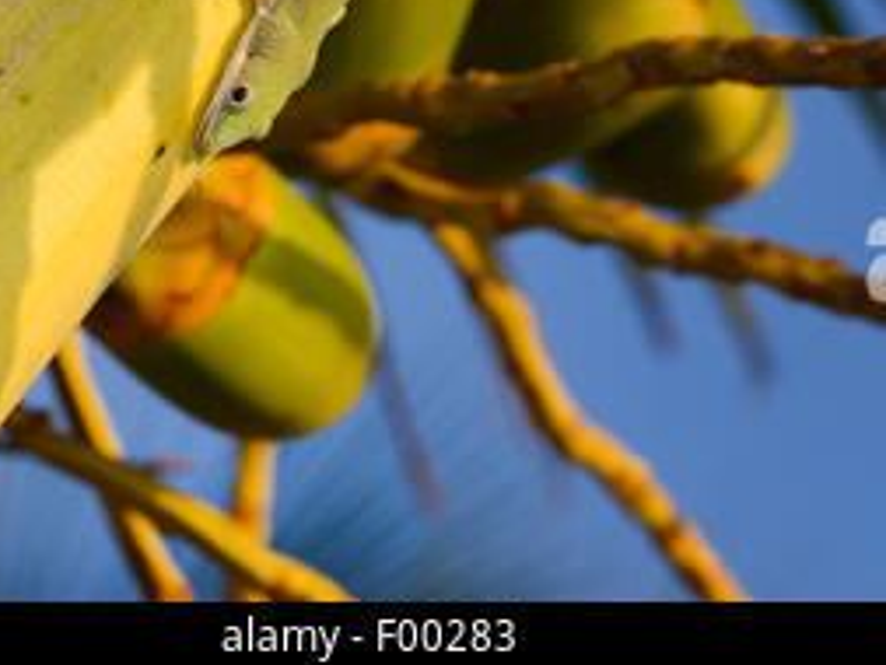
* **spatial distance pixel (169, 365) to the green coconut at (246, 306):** 4.1 cm
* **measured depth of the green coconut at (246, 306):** 114.6 cm
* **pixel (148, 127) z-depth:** 73.9 cm
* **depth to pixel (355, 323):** 120.2 cm
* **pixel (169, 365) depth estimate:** 116.5 cm
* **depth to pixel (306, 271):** 117.2 cm
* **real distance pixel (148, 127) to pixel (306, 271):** 44.3 cm
